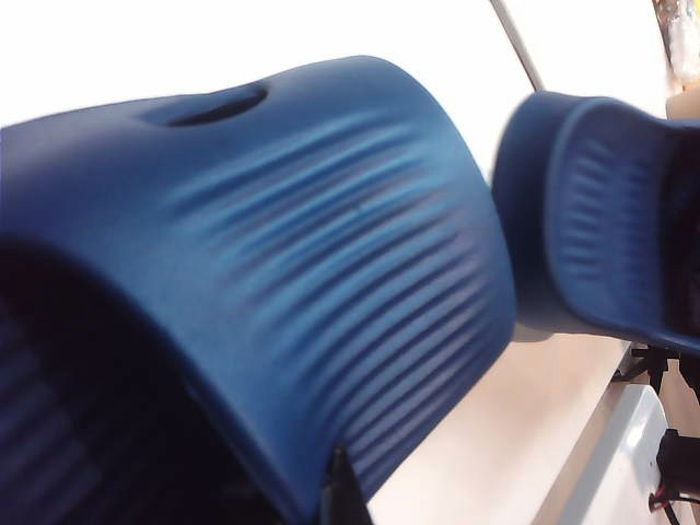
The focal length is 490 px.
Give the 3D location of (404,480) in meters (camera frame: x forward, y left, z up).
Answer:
(0.260, -0.023, -0.113)

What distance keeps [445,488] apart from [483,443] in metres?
0.045

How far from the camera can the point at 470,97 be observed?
33.7 centimetres

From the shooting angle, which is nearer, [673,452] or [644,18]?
[673,452]

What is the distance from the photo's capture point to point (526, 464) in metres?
0.348

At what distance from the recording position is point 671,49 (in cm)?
70.6

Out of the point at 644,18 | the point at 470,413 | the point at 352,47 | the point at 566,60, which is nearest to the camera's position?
the point at 352,47

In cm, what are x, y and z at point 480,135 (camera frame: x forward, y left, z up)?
(34.2, -8.3, 8.9)

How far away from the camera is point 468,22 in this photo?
1.127ft

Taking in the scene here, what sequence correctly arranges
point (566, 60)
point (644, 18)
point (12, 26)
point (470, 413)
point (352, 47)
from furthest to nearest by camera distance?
point (644, 18)
point (566, 60)
point (470, 413)
point (352, 47)
point (12, 26)

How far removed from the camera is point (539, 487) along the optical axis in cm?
35.9

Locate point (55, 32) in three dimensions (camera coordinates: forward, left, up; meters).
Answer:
(0.162, 0.099, 0.075)

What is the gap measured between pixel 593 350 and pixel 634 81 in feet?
1.137

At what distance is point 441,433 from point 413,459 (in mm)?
25

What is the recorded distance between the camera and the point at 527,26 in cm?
40.6

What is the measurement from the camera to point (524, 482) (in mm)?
344

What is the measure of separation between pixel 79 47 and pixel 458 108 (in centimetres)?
22.7

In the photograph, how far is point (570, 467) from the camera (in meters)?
0.425

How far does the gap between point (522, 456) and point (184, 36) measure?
12.70 inches

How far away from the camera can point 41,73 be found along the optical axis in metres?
0.158

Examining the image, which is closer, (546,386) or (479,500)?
(479,500)

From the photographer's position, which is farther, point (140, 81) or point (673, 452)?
point (673, 452)

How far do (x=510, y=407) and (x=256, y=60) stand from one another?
0.875 feet
